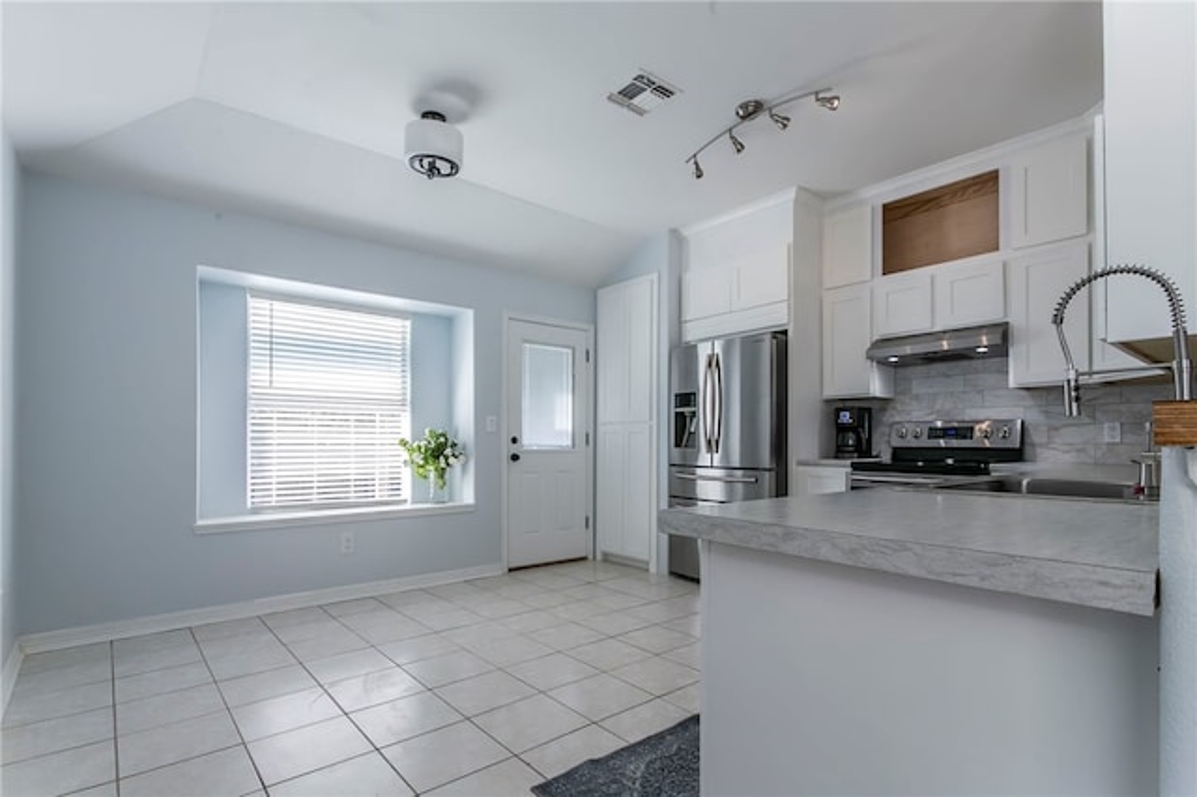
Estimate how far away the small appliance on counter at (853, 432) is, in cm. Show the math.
Edge pixels: (853, 405), (853, 458)
Actual size ≈ 35.6 cm
Size in pixels = 458 − 405 = 53 px
Focal length ≈ 610 px
Distance = focal length × actual size / size in pixels = 610 × 35.6 / 53 = 409.7 cm
